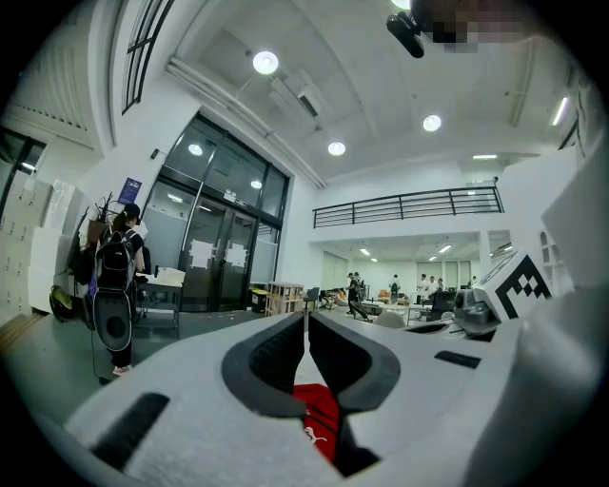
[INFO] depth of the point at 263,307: 3.4 metres
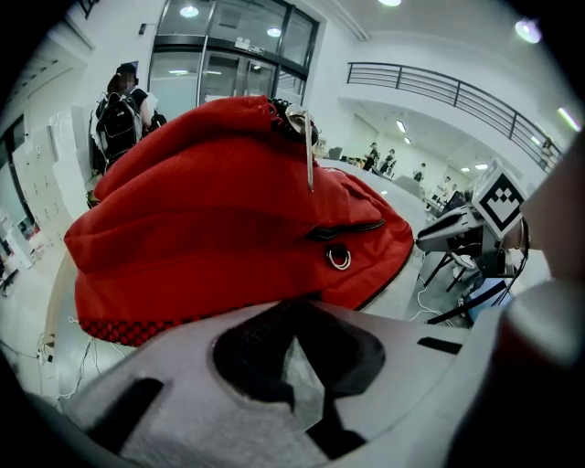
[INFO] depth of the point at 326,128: 3.6 metres
